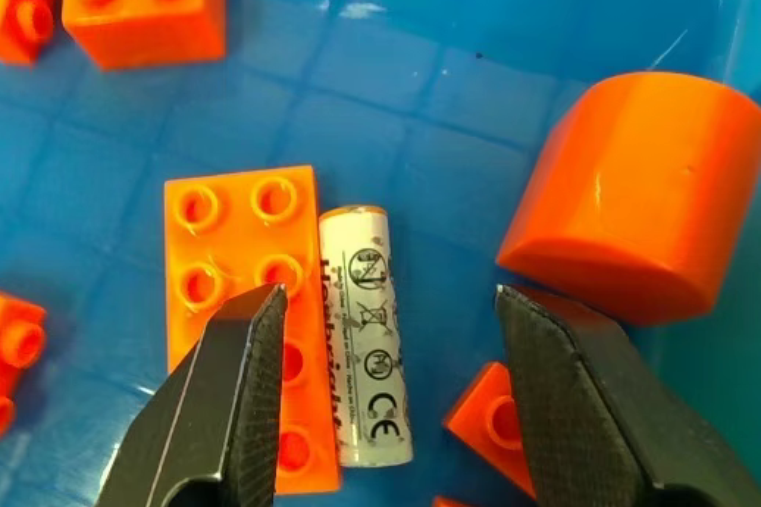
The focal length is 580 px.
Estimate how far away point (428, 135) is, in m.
0.132
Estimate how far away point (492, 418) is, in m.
0.106
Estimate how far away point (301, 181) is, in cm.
12.2
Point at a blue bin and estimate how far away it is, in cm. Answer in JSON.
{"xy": [415, 41], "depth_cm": 13.7}
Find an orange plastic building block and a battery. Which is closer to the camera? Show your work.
Orange plastic building block: at (629, 218), depth ≈ 9.0 cm
Battery: at (362, 326), depth ≈ 11.3 cm
Depths: 9.0 < 11.3
Closer: orange plastic building block
